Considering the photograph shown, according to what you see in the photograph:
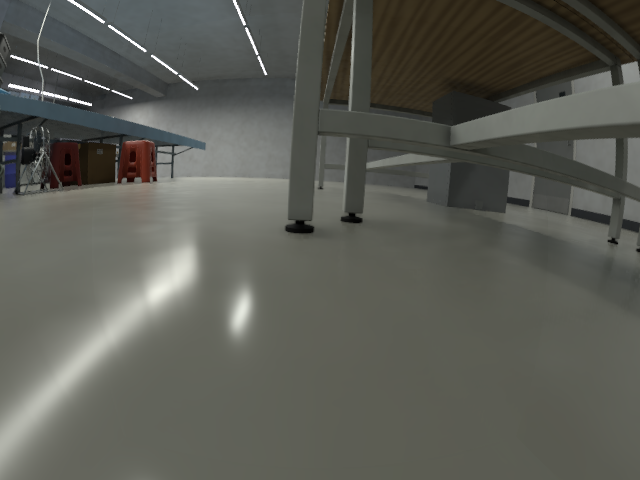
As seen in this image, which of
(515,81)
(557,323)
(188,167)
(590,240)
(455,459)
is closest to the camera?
(455,459)

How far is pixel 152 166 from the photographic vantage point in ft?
9.298

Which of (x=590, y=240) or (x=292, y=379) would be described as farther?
(x=590, y=240)

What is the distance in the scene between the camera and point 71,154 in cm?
211.8

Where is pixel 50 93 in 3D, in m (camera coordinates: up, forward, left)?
(4.257, 5.029, 7.830)

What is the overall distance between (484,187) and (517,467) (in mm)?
1588

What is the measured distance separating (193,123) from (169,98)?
135.4cm

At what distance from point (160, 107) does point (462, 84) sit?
966.0 cm

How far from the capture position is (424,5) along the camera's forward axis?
689 mm

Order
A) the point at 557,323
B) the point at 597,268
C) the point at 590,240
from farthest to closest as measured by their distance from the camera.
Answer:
the point at 590,240 > the point at 597,268 > the point at 557,323

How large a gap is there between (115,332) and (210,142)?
9.363m

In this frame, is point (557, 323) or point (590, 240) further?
point (590, 240)

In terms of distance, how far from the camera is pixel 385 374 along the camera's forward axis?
128mm

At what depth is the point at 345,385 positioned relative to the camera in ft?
0.394

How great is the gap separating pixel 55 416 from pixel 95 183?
376.1 cm

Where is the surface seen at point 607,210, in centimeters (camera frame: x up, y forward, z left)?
(34.0, 215.6, -331.1)

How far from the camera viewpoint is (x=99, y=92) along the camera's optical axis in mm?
7326

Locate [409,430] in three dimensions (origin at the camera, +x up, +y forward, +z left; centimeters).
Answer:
(-7.4, 9.2, -3.5)

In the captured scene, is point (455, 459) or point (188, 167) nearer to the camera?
point (455, 459)

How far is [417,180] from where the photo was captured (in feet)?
28.305

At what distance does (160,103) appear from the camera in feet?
25.969

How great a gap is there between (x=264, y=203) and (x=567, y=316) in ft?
2.721

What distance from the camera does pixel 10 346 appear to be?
89 mm
